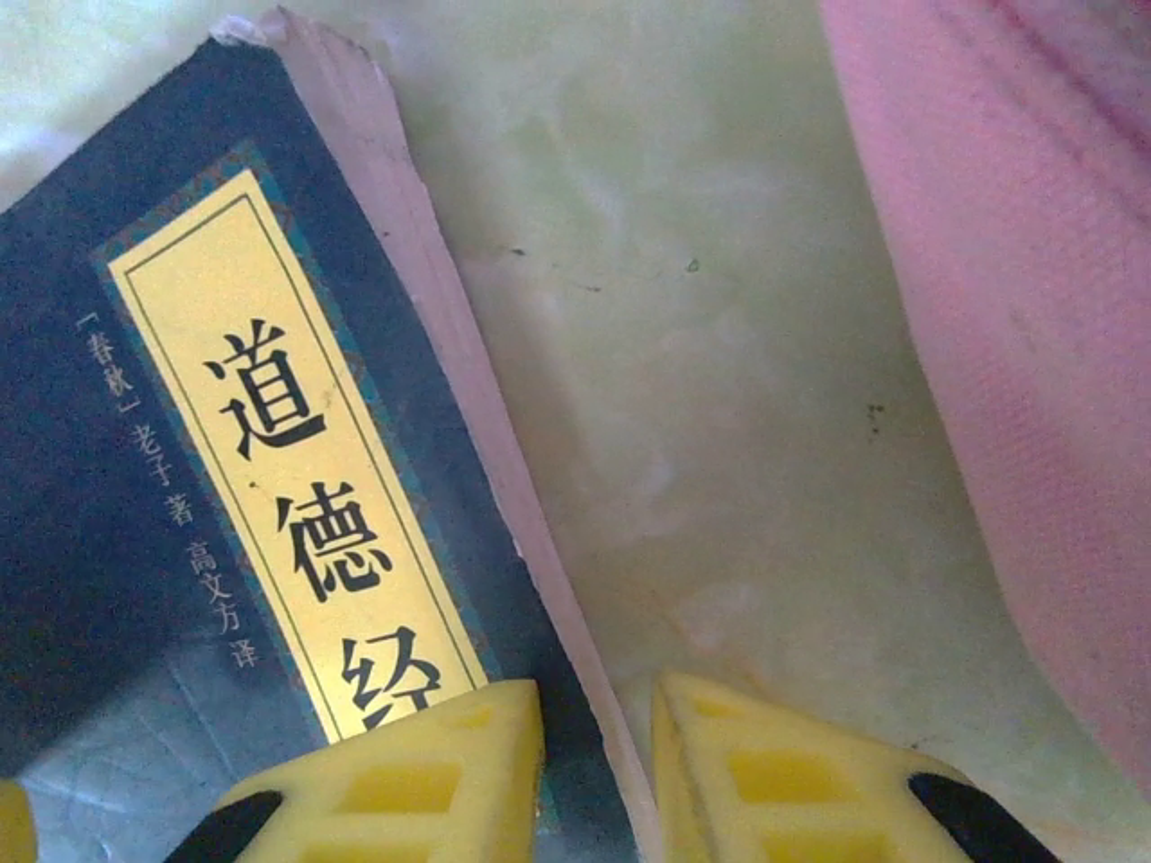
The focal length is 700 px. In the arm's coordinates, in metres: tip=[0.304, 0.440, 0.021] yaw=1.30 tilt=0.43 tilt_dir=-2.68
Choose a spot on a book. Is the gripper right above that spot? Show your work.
Book: at (200, 488)
Going straight down, the gripper lands at: (593, 706)
Offset right in the image ~ -0.057 m
Offset up in the image ~ 0.029 m
Image right, in the arm's axes = (cos(yaw), sin(yaw)) = (cos(1.30), sin(1.30)) = (0.267, 0.964)
Image up, in the arm's axes = (-sin(yaw), cos(yaw)) = (-0.964, 0.267)
Move = offset right * image right + offset up * image up = -0.057 * (0.267, 0.964) + 0.029 * (-0.964, 0.267) = (-0.043, -0.047) m
New position = tip + move = (0.304, 0.440) + (-0.043, -0.047) = (0.261, 0.393) m
Length of the move = sqrt((-0.043)**2 + (-0.047)**2) = 0.064 m
Lined up (within 0.02 m)? 0.064 >= 0.02, so no
